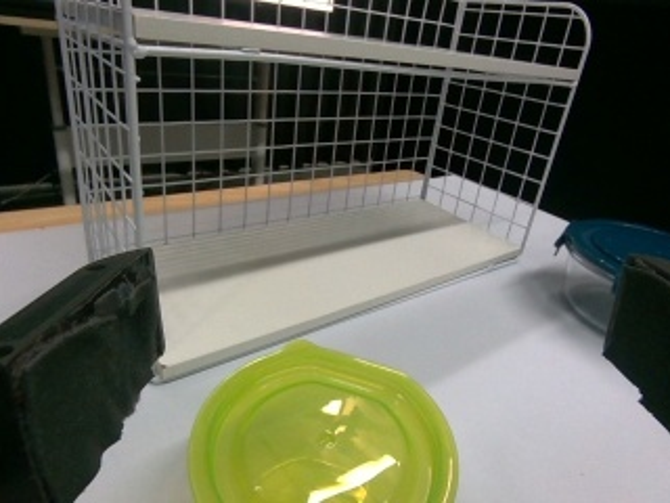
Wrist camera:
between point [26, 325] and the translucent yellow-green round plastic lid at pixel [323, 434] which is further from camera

The translucent yellow-green round plastic lid at pixel [323, 434]

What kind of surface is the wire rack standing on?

A white tabletop

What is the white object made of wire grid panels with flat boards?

A wire shelf rack

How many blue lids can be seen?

There is one blue lid.

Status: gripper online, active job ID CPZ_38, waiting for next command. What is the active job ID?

CPZ_38

